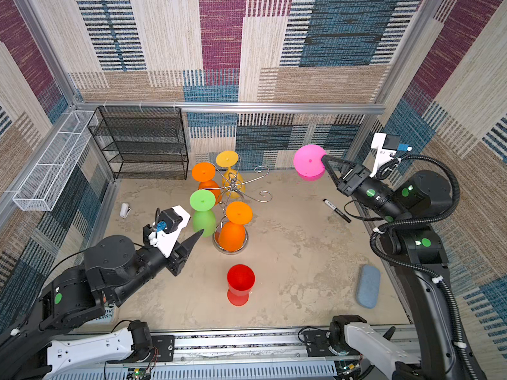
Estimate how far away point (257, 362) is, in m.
0.737
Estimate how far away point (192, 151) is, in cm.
117.0
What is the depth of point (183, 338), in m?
0.781
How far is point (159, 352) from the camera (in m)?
0.740
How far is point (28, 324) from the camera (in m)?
0.379
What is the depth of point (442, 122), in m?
0.713
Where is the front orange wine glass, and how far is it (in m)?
(232, 237), 0.730 m
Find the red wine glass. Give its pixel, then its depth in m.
(241, 278), 0.760 m
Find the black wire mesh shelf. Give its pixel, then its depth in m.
(138, 142), 1.126 m
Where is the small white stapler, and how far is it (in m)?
(125, 207), 1.056 m
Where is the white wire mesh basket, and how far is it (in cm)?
(42, 187), 72.0 cm
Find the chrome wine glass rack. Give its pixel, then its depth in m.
(240, 251), 0.960 m
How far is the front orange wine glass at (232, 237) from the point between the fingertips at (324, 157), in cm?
33.9
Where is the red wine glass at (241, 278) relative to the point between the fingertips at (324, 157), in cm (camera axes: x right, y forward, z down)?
-17.5, 19.5, 34.7
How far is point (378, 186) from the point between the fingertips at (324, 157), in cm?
12.7
